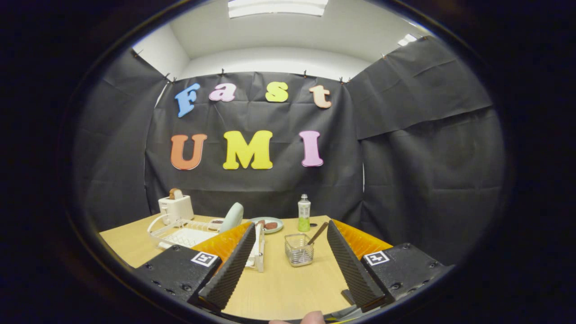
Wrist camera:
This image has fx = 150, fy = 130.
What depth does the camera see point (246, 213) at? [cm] 90.1 cm
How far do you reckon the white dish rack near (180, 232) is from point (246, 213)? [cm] 51.5 cm
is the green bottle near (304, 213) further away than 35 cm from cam yes
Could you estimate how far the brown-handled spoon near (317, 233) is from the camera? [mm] 361 mm
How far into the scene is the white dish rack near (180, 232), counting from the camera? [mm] 425 mm
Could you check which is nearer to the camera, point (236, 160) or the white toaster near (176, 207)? the white toaster near (176, 207)
